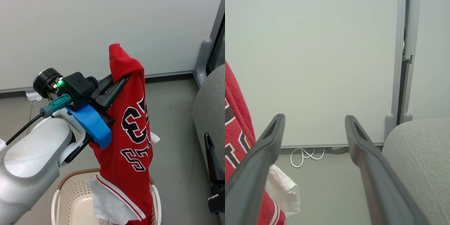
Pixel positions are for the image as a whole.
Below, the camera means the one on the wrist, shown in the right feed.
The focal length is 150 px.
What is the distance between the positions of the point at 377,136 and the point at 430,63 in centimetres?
40.0

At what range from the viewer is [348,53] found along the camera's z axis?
0.646m

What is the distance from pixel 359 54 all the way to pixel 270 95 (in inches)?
17.76

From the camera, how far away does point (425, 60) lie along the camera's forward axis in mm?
664

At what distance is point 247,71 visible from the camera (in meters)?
0.666

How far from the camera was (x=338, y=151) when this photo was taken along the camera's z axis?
0.893m

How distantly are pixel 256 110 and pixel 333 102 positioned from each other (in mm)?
401

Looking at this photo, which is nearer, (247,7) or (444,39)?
(247,7)

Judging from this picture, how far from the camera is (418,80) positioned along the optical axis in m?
0.700

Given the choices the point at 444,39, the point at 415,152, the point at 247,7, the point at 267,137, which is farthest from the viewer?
the point at 444,39

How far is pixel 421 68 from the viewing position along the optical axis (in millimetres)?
678

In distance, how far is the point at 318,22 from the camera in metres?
0.593

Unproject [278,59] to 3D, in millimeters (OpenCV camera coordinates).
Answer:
(-262, -234, 647)

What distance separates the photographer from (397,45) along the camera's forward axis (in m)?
0.637

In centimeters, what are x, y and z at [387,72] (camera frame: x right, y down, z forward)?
(21.1, -16.9, 68.3)

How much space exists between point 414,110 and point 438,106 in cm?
10.3

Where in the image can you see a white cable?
(305, 154)

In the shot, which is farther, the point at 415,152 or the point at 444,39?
the point at 444,39
